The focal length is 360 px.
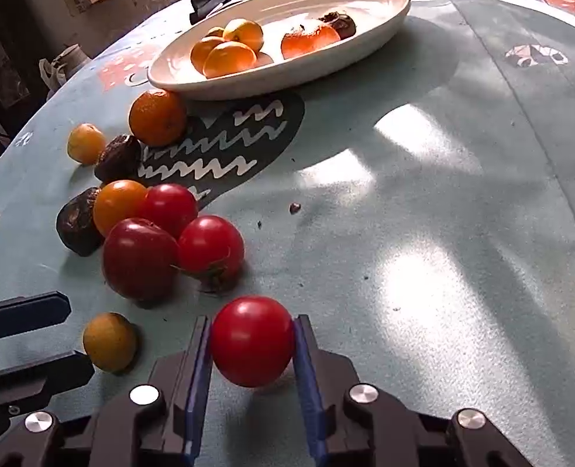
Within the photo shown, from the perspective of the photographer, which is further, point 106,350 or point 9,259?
point 9,259

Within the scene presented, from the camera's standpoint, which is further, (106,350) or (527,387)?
(106,350)

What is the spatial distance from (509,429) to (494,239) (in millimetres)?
74

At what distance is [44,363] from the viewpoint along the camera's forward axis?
111 millimetres

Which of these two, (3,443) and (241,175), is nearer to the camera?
(3,443)

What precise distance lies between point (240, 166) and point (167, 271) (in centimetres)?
9.0

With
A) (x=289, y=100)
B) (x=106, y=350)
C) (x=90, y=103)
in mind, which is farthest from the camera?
(x=90, y=103)

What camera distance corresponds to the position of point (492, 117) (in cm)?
17.0

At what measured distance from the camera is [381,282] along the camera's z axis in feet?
0.448

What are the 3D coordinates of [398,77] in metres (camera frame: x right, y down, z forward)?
(0.078, -0.106, 0.223)

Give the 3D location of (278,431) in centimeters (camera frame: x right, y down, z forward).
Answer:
(-0.2, 6.8, 11.1)

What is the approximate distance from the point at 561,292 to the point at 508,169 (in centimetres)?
6.7

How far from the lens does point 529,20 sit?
21.8cm

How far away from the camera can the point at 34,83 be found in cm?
125.5

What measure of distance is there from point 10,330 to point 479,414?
197mm

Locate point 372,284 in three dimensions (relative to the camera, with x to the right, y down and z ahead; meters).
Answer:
(0.033, 0.020, 0.138)

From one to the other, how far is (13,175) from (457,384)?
49.6cm

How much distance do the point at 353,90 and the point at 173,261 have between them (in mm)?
163

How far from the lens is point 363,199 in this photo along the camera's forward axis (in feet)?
0.550

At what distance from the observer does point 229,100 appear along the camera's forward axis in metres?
0.272

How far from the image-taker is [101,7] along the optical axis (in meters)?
1.133

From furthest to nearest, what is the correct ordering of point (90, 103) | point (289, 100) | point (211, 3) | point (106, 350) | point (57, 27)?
1. point (57, 27)
2. point (211, 3)
3. point (90, 103)
4. point (289, 100)
5. point (106, 350)

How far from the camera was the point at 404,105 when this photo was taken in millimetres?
201
